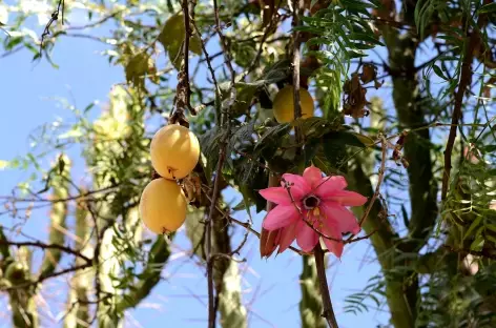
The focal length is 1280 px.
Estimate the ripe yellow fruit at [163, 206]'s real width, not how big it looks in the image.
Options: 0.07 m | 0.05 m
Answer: 0.05 m
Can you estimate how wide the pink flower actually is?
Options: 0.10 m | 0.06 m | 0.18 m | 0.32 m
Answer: 0.10 m
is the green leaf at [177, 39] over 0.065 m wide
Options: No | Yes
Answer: No
